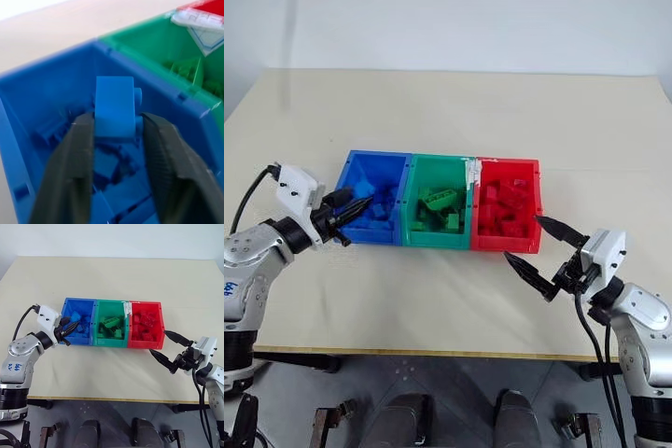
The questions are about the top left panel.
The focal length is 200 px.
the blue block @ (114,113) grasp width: 1.9 cm.
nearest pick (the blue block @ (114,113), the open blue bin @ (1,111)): The blue block.
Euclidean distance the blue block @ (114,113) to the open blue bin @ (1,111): 9.7 cm.
